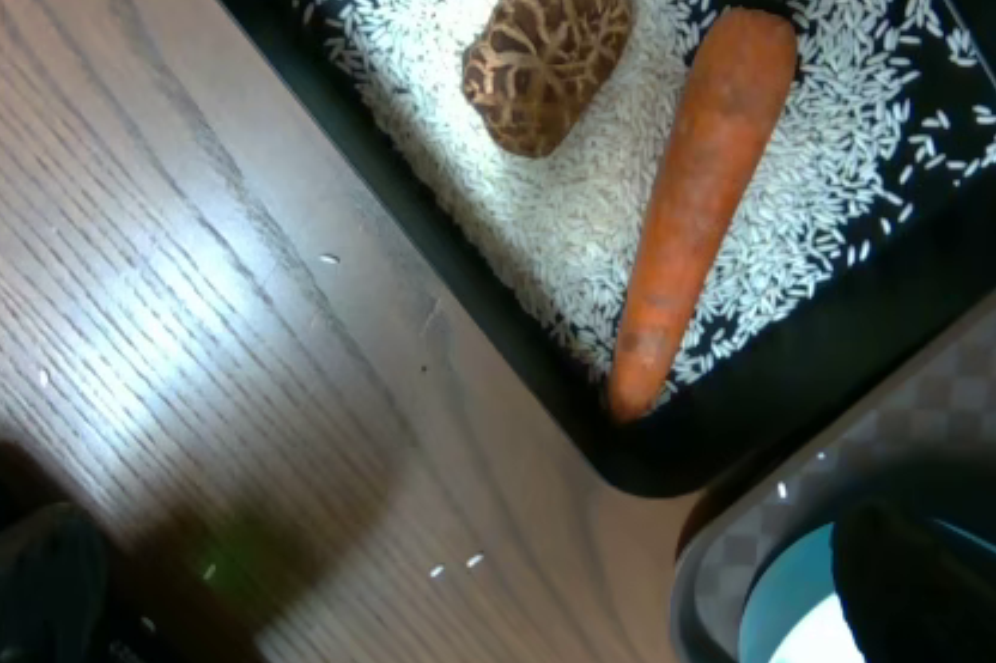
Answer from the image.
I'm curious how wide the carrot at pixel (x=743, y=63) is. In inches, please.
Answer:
0.9 inches
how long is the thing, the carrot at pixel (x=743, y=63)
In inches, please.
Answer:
5.1 inches
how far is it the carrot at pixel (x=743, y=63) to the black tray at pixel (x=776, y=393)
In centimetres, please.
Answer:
10.5 centimetres
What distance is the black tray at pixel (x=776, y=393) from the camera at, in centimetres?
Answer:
24.9 centimetres
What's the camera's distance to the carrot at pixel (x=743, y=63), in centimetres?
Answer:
21.5 centimetres
